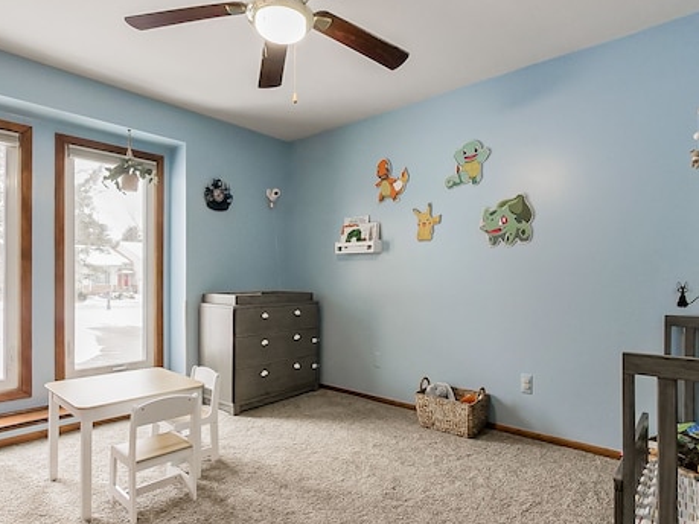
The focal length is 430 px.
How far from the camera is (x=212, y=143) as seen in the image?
4058 mm

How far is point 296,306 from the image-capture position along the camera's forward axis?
3997 millimetres

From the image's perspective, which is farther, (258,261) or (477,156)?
(258,261)

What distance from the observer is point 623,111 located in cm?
262

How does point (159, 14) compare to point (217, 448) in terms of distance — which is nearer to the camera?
point (159, 14)

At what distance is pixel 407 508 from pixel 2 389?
299 cm

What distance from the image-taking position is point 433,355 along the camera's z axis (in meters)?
3.46

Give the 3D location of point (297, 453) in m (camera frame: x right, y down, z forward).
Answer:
(-0.33, 1.23, 2.70)

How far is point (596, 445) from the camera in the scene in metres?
2.63

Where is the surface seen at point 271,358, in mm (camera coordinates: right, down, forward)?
(-680, 863, 3781)

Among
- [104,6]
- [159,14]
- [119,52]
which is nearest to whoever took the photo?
[159,14]

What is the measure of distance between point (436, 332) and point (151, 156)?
2930mm

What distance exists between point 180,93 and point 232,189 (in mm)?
946

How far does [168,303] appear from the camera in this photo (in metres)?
3.96

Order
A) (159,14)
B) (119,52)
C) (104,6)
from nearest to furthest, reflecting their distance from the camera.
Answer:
(159,14) → (104,6) → (119,52)

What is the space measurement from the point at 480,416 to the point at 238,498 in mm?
1730

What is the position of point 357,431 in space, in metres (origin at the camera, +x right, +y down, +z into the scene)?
(0.06, 1.24, 3.07)

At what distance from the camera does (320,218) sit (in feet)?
14.3

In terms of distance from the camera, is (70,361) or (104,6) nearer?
(104,6)

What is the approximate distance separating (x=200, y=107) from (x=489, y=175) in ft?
8.18

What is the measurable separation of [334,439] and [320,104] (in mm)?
2659

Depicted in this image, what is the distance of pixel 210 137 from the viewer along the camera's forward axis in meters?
4.05

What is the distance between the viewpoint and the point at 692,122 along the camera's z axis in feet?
7.85
